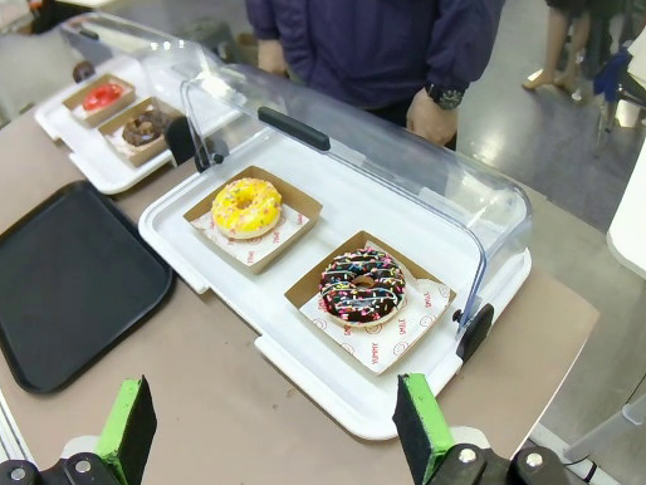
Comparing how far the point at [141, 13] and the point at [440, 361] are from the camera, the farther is the point at [141, 13].
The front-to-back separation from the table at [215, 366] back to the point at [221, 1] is 48.6 inches.
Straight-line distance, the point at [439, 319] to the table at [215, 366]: 9.9 inches.
